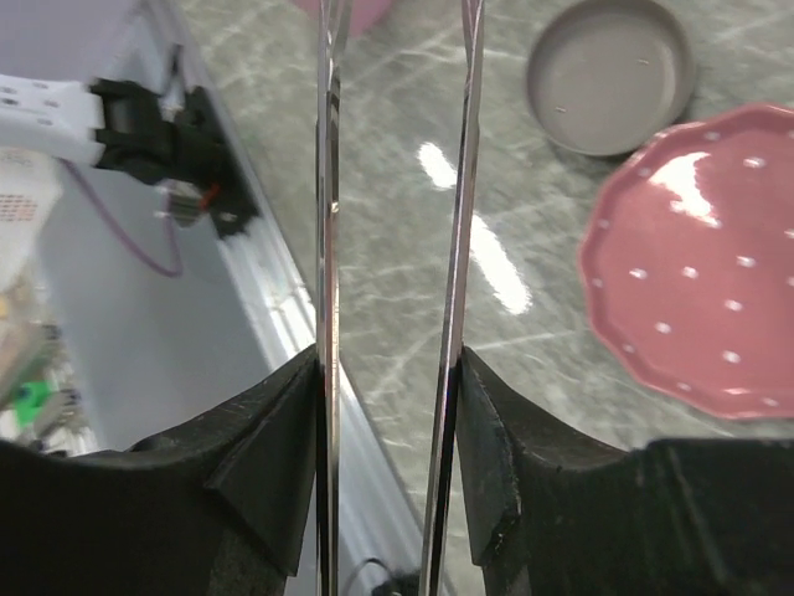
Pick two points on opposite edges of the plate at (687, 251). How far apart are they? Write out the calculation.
Actual size ≈ 18.4 cm
Opposite edges: (686, 124), (686, 401)
Apparent size = 401 - 124 = 277 px
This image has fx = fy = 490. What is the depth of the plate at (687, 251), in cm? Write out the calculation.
Distance = focal length · actual size / apparent size = 490 · 18.4 / 277 = 32.5 cm
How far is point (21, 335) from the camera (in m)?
0.88
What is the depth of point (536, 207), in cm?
39.6
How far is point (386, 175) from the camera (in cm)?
47.2
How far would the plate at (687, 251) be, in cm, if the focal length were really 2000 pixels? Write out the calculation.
Distance = focal length · actual size / apparent size = 2000 · 18.4 / 277 = 132.9 cm
